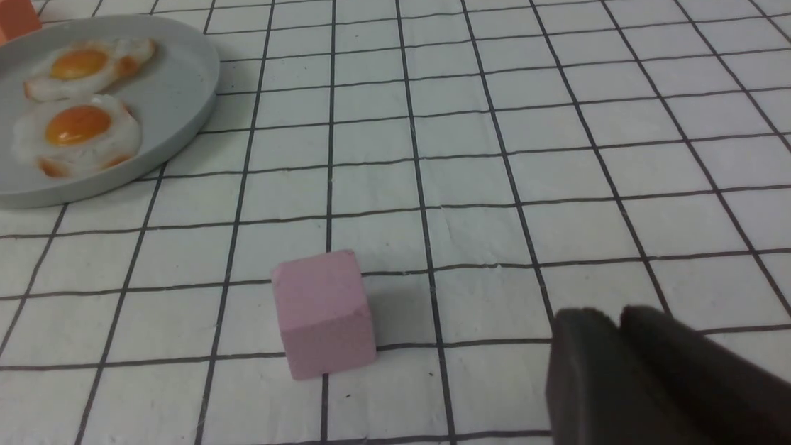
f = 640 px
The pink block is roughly 34 mm across.
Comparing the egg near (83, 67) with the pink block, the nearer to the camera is the pink block.
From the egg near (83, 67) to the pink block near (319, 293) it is 279 mm.
